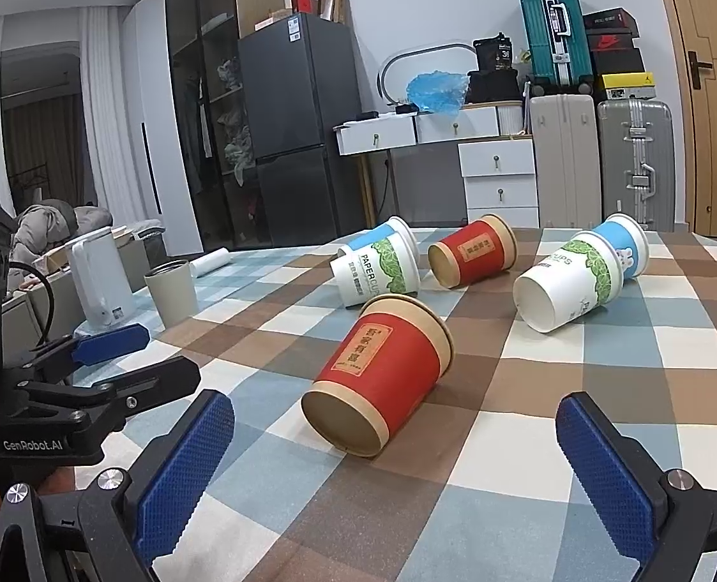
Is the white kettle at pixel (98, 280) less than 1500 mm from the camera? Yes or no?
yes
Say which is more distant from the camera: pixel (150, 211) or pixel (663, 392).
pixel (150, 211)
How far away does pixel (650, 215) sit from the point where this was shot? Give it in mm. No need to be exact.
1359
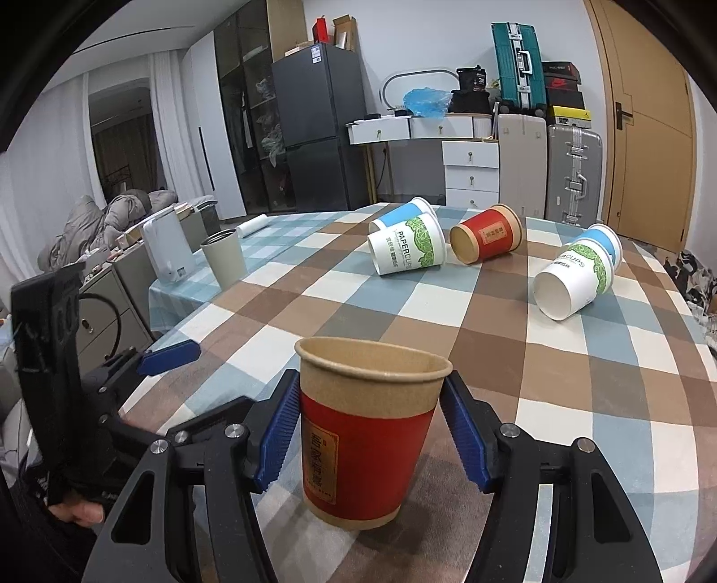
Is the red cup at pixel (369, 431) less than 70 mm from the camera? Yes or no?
no
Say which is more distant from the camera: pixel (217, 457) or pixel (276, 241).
pixel (276, 241)
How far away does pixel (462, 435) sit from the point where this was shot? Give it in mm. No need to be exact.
85
